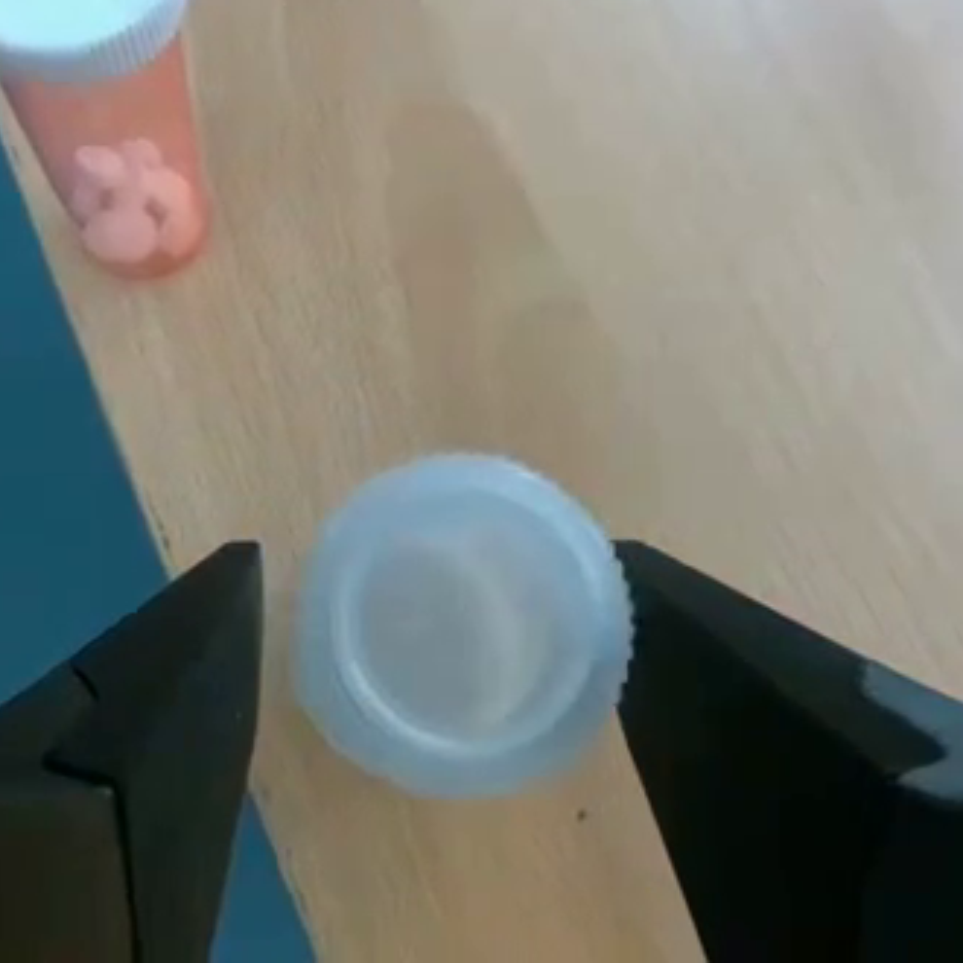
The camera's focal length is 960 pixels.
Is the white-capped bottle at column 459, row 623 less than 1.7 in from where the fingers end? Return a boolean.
true
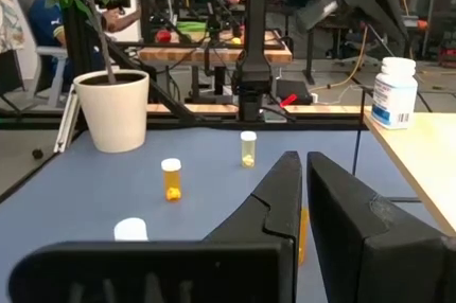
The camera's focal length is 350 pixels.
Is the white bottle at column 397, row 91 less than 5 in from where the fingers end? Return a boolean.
false
